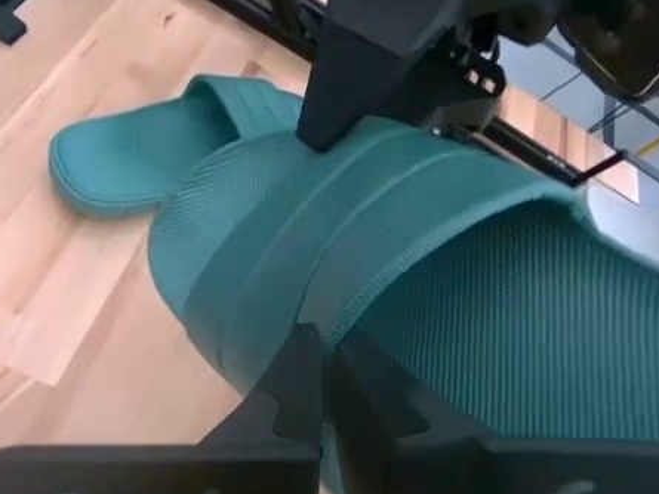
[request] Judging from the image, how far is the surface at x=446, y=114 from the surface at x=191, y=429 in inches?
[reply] They're about 10.9 inches apart.
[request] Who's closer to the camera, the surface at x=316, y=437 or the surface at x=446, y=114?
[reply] The surface at x=316, y=437 is closest.
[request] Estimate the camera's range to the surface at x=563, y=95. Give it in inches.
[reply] 97.1 inches from the camera.
